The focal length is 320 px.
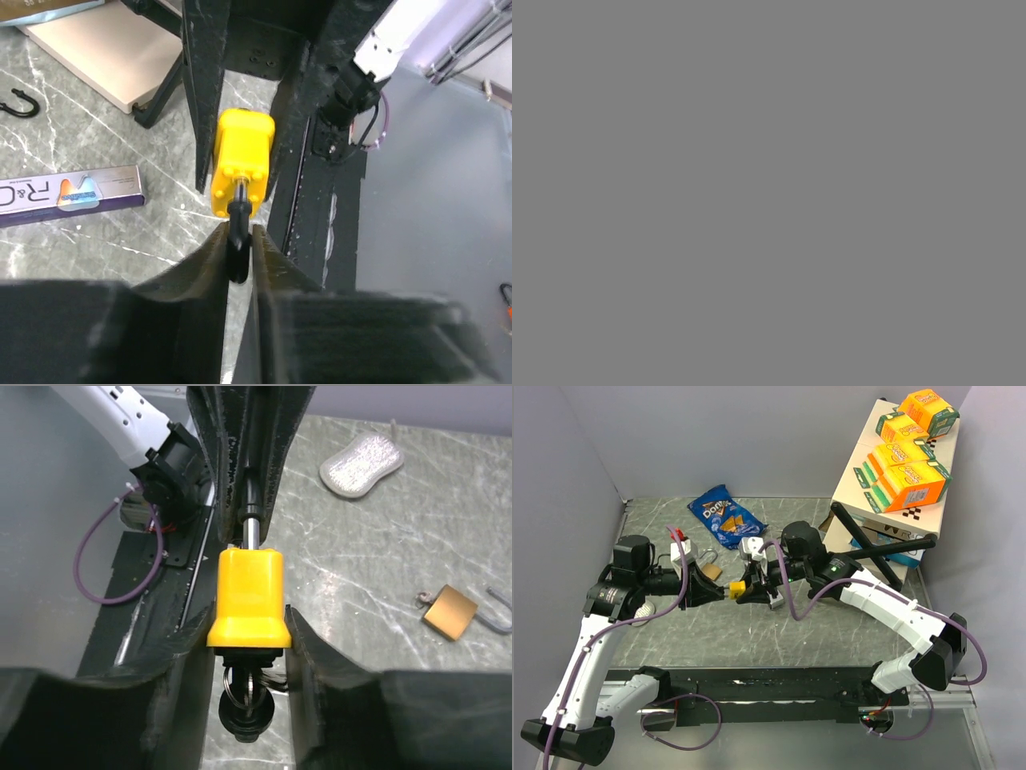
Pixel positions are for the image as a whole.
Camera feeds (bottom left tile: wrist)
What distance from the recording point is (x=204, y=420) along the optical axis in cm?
14.6

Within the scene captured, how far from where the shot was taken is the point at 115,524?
50.6 centimetres

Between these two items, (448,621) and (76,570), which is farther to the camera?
(76,570)

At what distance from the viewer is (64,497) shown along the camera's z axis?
52.8cm

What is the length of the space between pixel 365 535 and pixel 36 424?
2.114 feet

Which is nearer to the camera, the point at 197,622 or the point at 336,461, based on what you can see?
the point at 197,622

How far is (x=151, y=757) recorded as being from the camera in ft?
0.228

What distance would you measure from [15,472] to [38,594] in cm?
25.2

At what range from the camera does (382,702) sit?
35 millimetres

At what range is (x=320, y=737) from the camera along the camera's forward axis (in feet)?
0.201

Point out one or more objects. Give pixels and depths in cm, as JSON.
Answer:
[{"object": "black spare key", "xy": [250, 706], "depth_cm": 11.3}, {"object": "padlock", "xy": [249, 595], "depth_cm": 10.7}]

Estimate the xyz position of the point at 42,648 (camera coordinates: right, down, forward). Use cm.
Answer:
(-30.3, 10.0, 43.0)

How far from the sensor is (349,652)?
0.429 m

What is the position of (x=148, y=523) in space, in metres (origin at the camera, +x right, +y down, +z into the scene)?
(-0.180, -0.084, 0.499)

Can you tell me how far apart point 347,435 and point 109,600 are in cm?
49.6

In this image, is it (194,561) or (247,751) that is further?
(194,561)

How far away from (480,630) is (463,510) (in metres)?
0.200

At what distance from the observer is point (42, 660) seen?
1.393 feet
